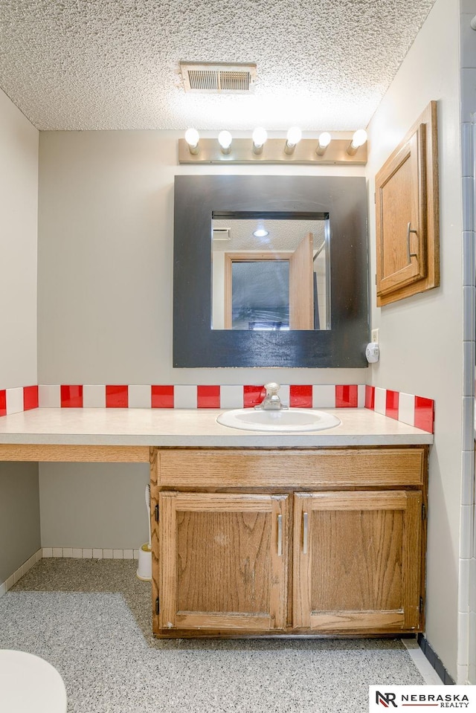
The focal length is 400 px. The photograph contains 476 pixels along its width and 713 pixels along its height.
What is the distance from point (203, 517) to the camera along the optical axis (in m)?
1.40

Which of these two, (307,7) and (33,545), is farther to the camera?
(33,545)

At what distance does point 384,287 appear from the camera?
5.65ft

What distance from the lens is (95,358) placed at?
79.5 inches

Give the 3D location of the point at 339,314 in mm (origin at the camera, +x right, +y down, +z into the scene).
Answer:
(503, -206, 1960)

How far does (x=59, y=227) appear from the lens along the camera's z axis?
6.62 feet

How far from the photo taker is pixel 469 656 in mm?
1179

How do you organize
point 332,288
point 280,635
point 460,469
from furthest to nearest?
1. point 332,288
2. point 280,635
3. point 460,469

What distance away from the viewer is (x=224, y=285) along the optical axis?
6.43ft

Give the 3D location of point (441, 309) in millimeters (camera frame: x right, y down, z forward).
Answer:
(671, -155, 1305)

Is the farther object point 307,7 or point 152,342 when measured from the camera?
point 152,342

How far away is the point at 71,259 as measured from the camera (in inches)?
79.4

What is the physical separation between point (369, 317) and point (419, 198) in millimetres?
687

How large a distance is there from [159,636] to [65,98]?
228cm

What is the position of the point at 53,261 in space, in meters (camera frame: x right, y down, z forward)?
(-0.94, -0.49, 2.02)

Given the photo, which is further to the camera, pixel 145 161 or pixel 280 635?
pixel 145 161

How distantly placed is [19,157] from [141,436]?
1477 mm

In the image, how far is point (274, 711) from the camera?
117 centimetres

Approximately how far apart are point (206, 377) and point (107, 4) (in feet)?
4.85

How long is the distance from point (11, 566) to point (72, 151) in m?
2.03

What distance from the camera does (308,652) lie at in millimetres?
1409

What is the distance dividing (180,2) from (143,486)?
2014 mm

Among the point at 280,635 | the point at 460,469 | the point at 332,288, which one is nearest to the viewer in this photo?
the point at 460,469
